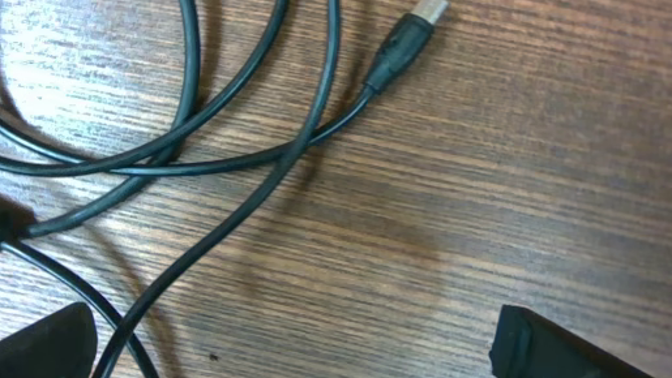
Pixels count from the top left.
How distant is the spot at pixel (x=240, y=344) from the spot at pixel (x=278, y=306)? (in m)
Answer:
0.016 metres
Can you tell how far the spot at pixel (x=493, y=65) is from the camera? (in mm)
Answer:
115 millimetres
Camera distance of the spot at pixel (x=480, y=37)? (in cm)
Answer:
11.4 centimetres
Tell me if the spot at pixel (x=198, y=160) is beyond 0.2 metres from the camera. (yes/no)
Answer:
no
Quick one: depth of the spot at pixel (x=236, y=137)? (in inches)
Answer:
4.5 inches
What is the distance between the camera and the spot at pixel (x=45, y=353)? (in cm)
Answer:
7.3 centimetres
